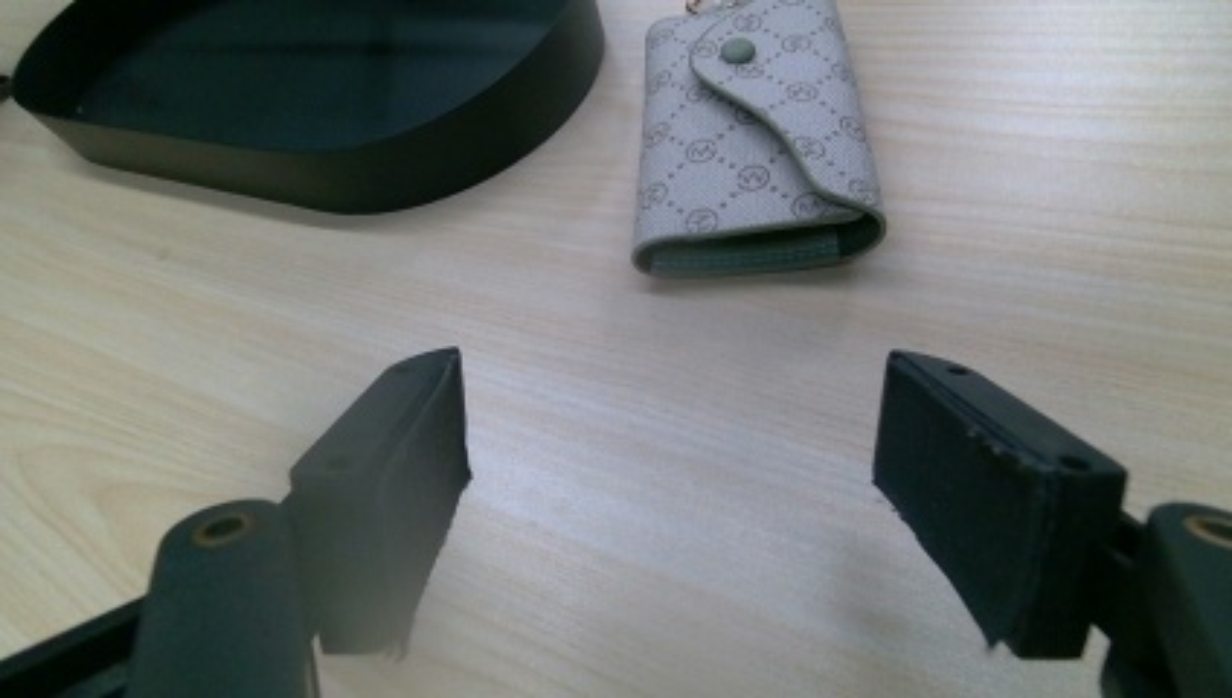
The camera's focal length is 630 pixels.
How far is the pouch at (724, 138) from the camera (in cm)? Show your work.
Physical size: about 6.1 cm
Opposite edges: (643, 138), (864, 138)
Size in pixels = 864 - 643 = 221 px
Distance from the camera = focal length * physical size / size in pixels = 630 * 6.1 / 221 = 17.4 cm
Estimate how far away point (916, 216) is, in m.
0.17
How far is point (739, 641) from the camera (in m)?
0.13
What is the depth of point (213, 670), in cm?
4.7
